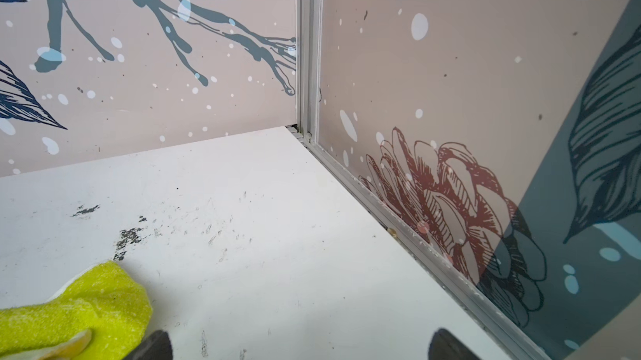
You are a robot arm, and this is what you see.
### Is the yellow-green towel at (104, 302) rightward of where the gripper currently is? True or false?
false

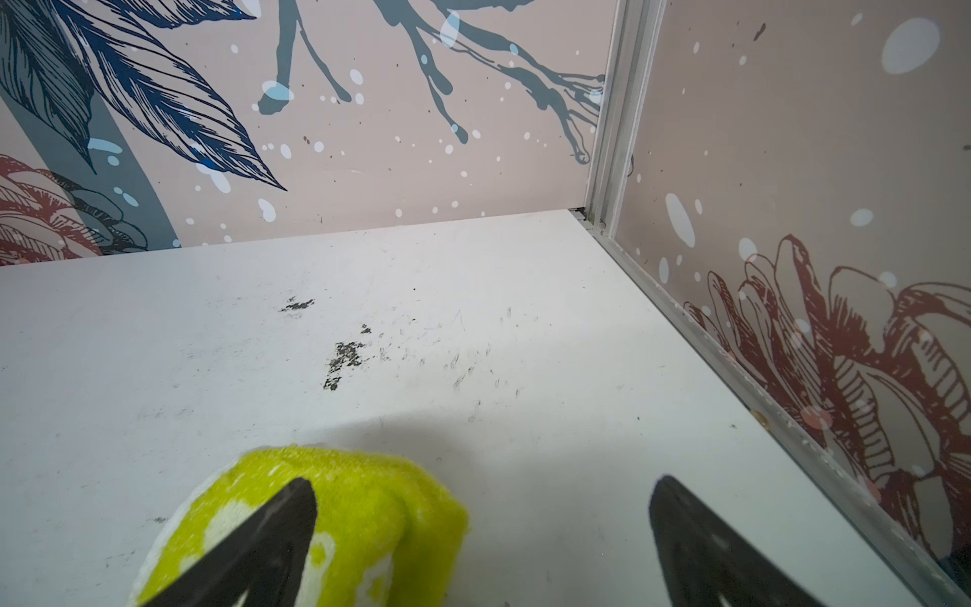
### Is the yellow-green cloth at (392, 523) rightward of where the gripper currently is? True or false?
false

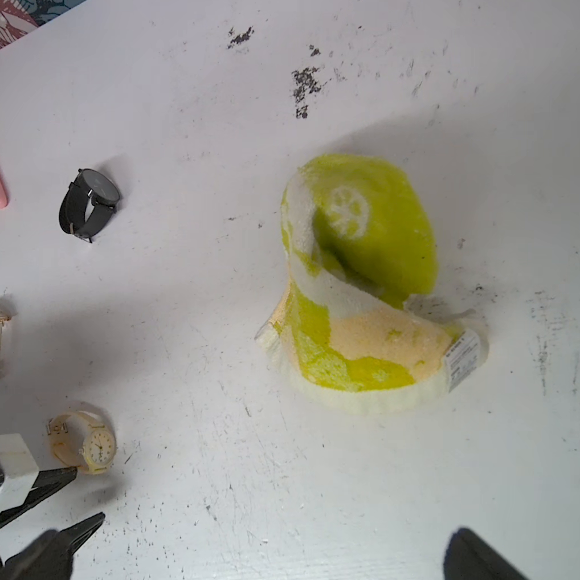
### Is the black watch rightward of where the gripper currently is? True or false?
false

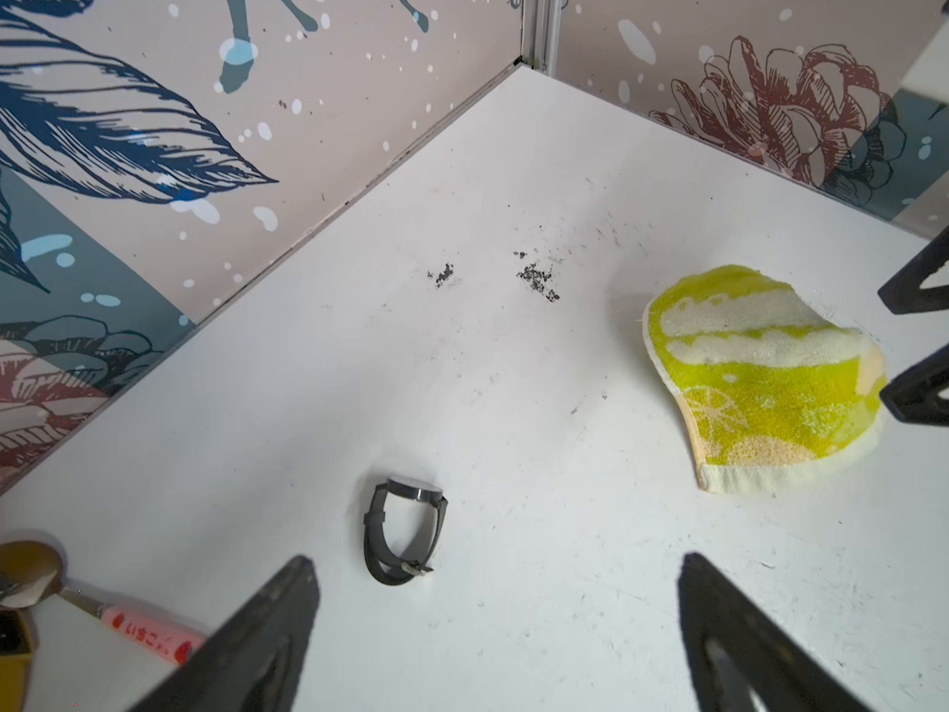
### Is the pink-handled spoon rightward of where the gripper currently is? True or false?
false

